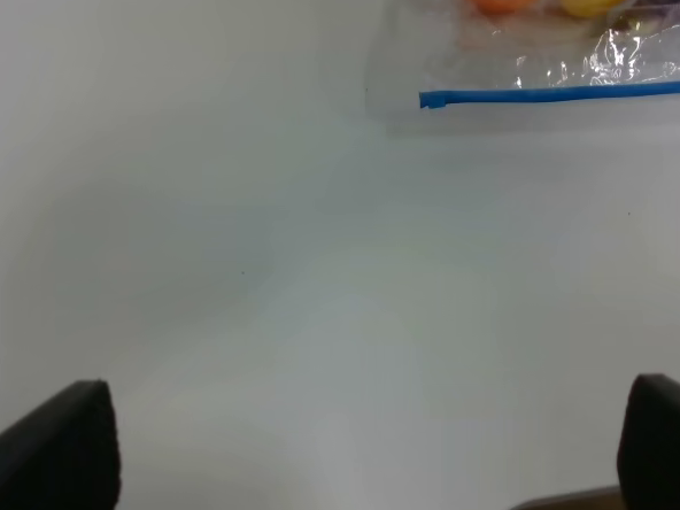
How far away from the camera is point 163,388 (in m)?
0.38

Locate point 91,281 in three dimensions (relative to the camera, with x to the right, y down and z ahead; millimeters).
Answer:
(-136, 15, 387)

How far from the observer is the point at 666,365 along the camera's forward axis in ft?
1.24

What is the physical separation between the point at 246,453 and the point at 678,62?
1.076ft

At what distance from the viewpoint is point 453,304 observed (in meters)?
0.38

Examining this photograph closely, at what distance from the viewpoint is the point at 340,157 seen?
0.40m

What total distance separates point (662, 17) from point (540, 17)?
68mm

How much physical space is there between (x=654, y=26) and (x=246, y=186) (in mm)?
252

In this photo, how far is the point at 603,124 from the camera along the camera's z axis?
40.6 cm

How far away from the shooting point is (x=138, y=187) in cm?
39.8

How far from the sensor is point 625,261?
390mm

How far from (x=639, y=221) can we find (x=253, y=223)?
21.7cm

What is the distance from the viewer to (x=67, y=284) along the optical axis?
15.22 inches

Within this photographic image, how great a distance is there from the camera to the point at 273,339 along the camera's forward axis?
0.38 m

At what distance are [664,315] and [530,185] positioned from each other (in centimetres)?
10.1

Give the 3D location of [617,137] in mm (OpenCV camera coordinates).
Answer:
(160, -68, 405)

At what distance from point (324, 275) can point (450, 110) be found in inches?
4.81

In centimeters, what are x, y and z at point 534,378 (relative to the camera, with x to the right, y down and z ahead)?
(10.5, 6.6, 37.6)
